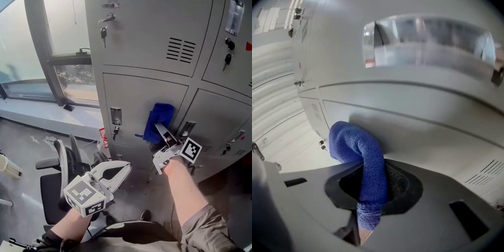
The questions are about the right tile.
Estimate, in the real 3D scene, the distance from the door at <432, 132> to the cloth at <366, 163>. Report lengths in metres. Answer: Around 0.080 metres.
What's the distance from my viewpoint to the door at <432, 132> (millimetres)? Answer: It's about 61 millimetres away.
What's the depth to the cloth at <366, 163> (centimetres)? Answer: About 8.4 centimetres from the camera.
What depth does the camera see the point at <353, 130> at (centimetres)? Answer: The point at <353, 130> sits about 10.5 centimetres away.
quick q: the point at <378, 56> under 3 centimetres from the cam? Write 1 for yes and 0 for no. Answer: 0
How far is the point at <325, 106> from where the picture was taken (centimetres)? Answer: Close to 15.2 centimetres.
